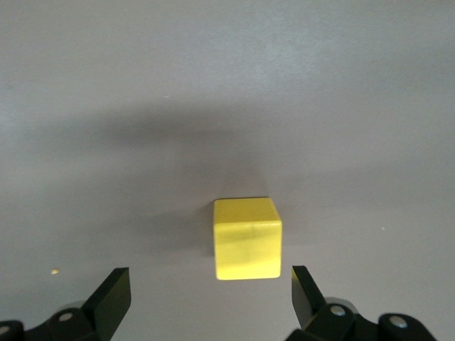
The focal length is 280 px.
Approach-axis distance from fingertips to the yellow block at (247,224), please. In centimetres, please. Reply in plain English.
Along the gripper's pointing direction, the yellow block at (247,224) lies ahead of the fingertips by 4.0 centimetres.
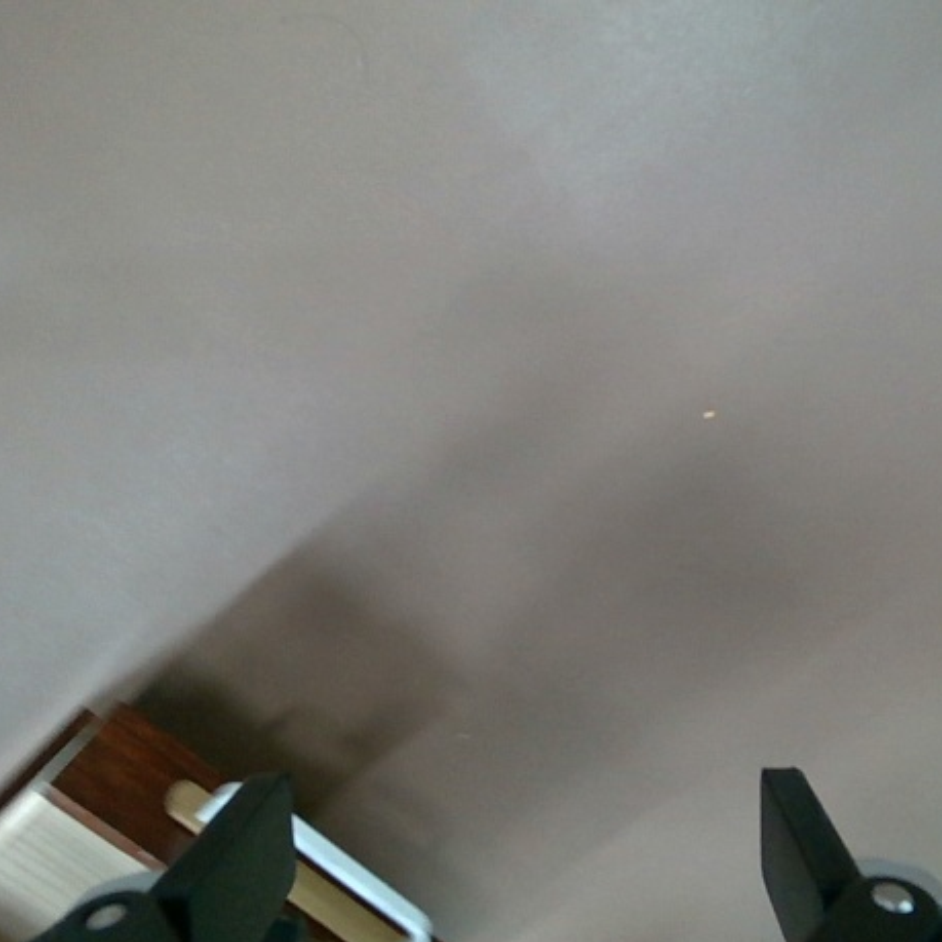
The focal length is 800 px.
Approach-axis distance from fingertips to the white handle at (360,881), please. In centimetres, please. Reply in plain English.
Along the gripper's pointing direction, the white handle at (360,881) lies ahead of the fingertips by 30.7 centimetres.
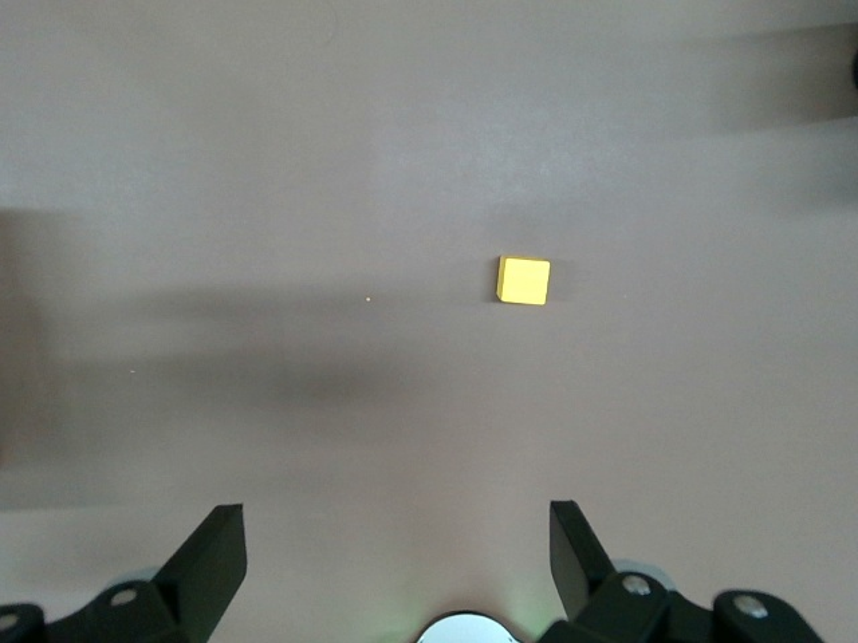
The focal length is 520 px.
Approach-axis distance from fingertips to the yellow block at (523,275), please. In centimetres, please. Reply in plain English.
Along the gripper's pointing direction, the yellow block at (523,275) lies ahead of the fingertips by 42.4 centimetres.
